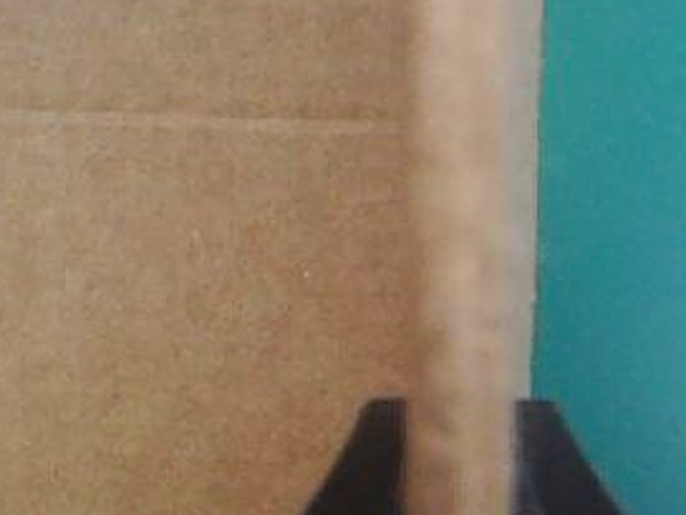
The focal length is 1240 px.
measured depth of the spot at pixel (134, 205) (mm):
171
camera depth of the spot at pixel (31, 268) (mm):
175
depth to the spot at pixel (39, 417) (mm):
180
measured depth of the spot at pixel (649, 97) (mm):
479
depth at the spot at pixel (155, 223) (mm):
171
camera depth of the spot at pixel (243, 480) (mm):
177
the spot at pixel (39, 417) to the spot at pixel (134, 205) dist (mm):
33
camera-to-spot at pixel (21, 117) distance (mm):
170
